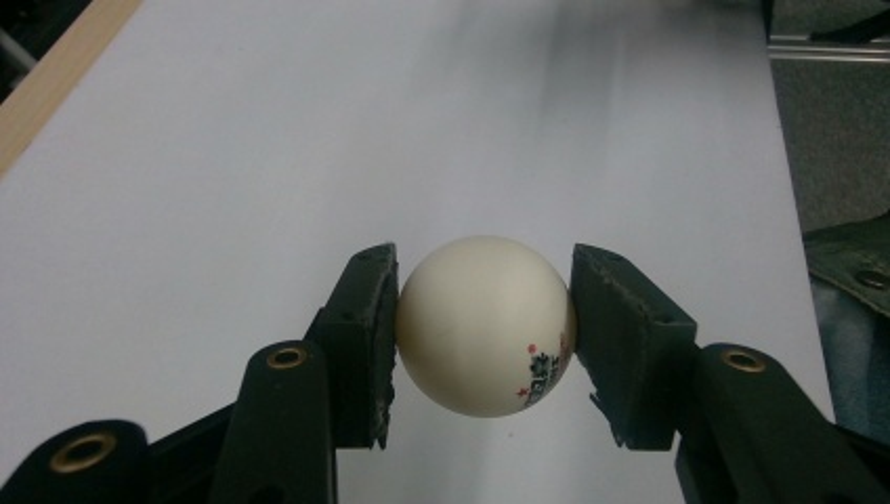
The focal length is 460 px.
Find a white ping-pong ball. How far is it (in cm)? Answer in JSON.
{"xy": [483, 309], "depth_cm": 7.6}
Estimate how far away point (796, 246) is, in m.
0.229
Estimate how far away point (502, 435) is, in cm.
20.6
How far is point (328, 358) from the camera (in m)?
0.070
